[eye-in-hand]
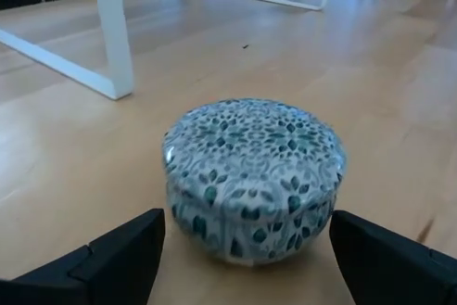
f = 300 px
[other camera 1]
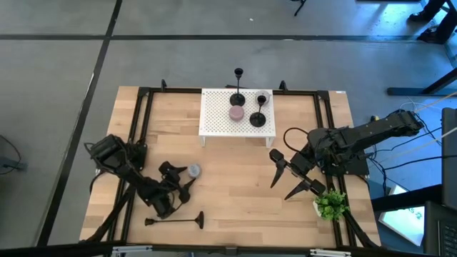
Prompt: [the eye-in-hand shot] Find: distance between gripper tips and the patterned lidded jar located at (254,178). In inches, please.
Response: 1.2 inches

